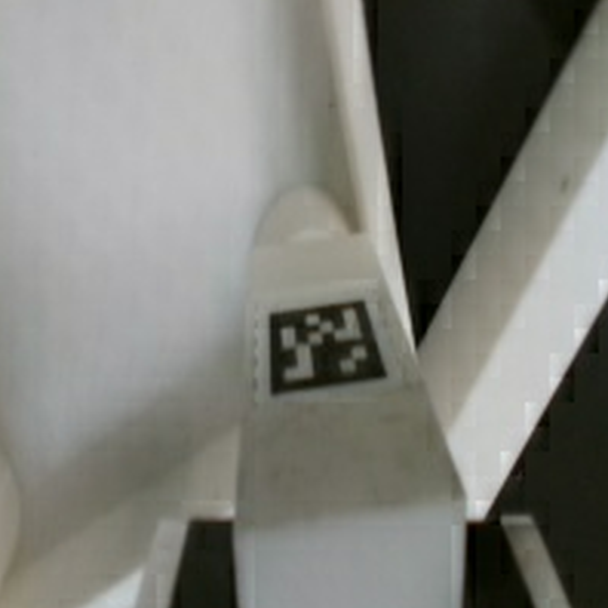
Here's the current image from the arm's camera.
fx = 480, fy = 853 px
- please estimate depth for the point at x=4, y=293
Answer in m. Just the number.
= 0.145
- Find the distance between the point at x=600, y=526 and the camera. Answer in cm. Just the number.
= 18.9
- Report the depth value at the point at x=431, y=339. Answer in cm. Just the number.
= 15.8
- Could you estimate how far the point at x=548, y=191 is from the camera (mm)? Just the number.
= 136
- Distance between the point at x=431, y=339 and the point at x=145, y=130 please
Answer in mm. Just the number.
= 95
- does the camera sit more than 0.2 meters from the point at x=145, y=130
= no
